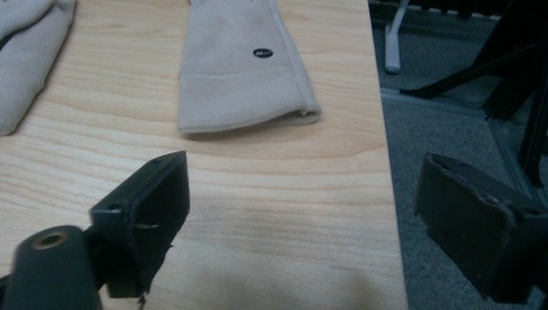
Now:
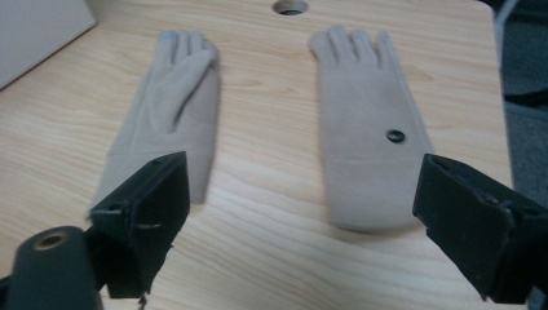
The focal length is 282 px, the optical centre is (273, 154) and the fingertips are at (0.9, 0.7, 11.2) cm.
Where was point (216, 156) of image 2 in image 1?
[49, 89]
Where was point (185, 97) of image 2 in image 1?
[13, 29]
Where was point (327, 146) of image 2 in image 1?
[185, 65]
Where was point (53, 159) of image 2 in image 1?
out of view
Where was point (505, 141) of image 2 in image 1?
[374, 60]
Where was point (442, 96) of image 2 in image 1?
[317, 30]
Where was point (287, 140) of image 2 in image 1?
[145, 69]
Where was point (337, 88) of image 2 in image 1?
[205, 19]
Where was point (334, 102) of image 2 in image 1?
[199, 30]
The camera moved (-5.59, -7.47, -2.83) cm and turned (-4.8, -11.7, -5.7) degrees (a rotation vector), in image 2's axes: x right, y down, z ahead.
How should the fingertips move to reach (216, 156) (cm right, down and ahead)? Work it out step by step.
Same point in image 1: (49, 89)
Lens distortion: small
Corrected for the turn = (49, 89) rotated by (4.8, 11.7, 5.7) degrees = (134, 56)
Shift in y = 56 - 156 = -100 px
Pixels from centre = 56 - 154 = -98 px
Depth = (focal length · move down - pixels from centre · move ahead) / shift = (282 · (-7.47) - (-98) · (-2.83)) / (-100) = (-2106.54 - 277.34) / (-100) = -2383.88 / (-100) = 23.8 cm
Right of the camera = (x - centre x) · depth / focal length = (216 - 273) · 23.8 / 282 = -4.8 cm
Down from the camera = (y - centre y) · depth / focal length = (156 - 154) · 23.8 / 282 = 0.2 cm
From the fingertips = (right, down, depth) - fingertips = (-4.8, 0.2, 23.8) - (0.9, 0.7, 11.2) = (-5.7, -0.5, 12.6) cm
Between the fingers? no
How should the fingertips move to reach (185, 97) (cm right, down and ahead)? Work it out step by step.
Same point in image 1: (13, 29)
Lens distortion: small
Corrected for the turn = (13, 29) rotated by (4.8, 11.7, 5.7) degrees = (108, 0)
Shift in y = 0 - 97 = -97 px
Pixels from centre = 0 - 154 = -154 px
Depth = (focal length · move down - pixels from centre · move ahead) / shift = (282 · (-7.47) - (-154) · (-2.83)) / (-97) = (-2106.54 - 435.82) / (-97) = -2542.36 / (-97) = 26.2 cm
Right of the camera = (x - centre x) · depth / focal length = (185 - 273) · 26.2 / 282 = -8.2 cm
Down from the camera = (y - centre y) · depth / focal length = (97 - 154) · 26.2 / 282 = -5.3 cm
From the fingertips = (right, down, depth) - fingertips = (-8.2, -5.3, 26.2) - (0.9, 0.7, 11.2) = (-9.1, -6.0, 15.0) cm
Between the fingers? no
